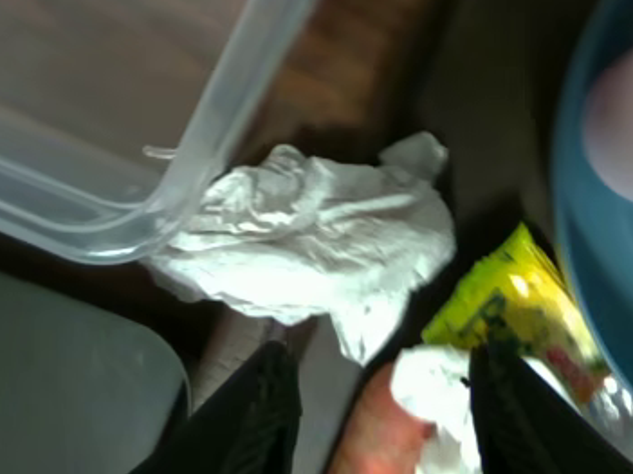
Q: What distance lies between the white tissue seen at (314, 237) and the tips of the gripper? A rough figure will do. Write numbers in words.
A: Three inches
